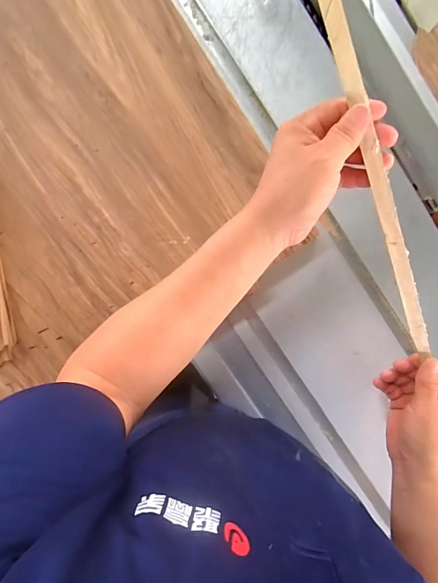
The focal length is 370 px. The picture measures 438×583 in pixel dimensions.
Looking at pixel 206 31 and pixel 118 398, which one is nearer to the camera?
pixel 118 398

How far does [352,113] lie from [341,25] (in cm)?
6.0

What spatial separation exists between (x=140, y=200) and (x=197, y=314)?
22.3cm

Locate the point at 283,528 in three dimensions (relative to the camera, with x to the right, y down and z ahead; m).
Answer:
(0.045, 0.168, 0.249)

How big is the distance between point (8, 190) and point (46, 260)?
0.10 metres

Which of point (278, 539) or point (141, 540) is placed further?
point (278, 539)

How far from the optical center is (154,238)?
1.602 feet

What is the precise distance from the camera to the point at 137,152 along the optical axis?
0.48 metres

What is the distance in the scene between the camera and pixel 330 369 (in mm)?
521

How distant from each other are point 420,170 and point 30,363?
587 mm

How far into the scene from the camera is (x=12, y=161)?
0.50 metres

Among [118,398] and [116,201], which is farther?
[116,201]

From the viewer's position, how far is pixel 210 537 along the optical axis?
204mm

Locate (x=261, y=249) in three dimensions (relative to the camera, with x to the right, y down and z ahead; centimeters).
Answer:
(3.7, -3.6, 32.2)

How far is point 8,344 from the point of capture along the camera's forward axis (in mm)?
507

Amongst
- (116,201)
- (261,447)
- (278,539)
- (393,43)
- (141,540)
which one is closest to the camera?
(141,540)

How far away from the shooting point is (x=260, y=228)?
311 millimetres

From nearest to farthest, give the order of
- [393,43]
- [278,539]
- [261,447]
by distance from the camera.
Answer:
[278,539] < [261,447] < [393,43]

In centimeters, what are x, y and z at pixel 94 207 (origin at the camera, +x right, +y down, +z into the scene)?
(-16.0, -10.7, 49.4)

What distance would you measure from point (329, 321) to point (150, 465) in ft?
1.12

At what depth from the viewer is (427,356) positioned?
0.40m

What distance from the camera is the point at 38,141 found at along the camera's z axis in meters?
0.50

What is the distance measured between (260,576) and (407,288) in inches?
11.41
